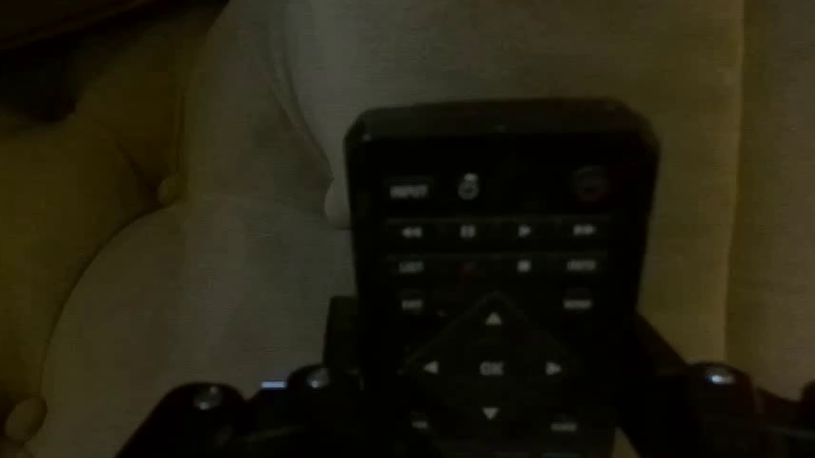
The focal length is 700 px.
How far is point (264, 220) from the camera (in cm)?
26.6
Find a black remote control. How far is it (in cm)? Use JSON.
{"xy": [503, 186], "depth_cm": 12.4}
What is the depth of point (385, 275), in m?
0.135
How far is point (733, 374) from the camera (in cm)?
12.4
